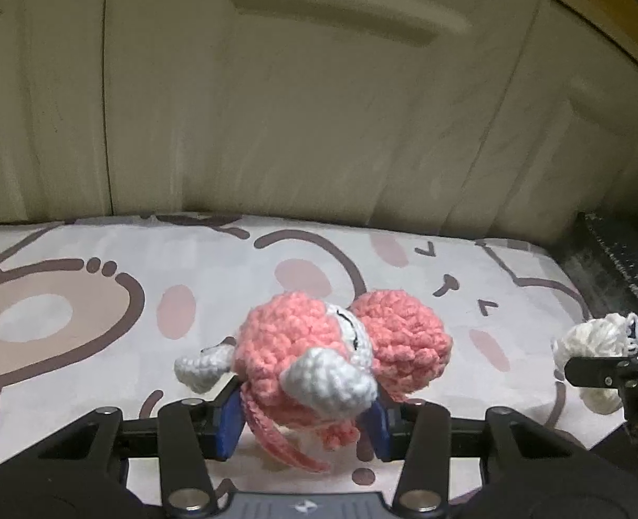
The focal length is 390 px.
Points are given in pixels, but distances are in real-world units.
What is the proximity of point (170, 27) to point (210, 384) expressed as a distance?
0.815 ft

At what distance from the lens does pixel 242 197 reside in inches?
14.06

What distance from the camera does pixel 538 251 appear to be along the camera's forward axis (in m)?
0.465

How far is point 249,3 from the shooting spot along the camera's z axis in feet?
0.779

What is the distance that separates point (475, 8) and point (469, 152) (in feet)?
0.496

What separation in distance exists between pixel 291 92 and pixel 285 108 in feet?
0.050

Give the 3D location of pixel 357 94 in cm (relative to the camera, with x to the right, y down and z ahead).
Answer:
(3.3, -13.9, 30.9)

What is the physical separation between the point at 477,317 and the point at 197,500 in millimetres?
331

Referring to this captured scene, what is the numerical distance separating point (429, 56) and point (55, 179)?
0.344 meters

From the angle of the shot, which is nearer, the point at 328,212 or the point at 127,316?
the point at 127,316

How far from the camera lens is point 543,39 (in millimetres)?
284

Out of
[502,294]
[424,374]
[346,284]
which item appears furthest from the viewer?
[502,294]

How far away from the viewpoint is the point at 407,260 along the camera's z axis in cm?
37.4

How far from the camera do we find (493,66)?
30.4cm

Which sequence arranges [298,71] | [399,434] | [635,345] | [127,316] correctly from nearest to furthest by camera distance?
[399,434]
[635,345]
[127,316]
[298,71]

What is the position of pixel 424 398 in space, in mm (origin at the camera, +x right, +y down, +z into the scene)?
(76, 98, 260)

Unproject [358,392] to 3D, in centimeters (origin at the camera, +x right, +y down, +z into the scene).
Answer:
(1.1, 3.6, 10.1)

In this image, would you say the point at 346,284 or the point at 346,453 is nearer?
the point at 346,453

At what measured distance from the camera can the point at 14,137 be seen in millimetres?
250

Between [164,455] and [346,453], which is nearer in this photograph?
[164,455]

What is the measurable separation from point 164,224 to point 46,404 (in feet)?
0.619

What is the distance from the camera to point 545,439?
74mm

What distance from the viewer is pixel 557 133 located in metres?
0.366
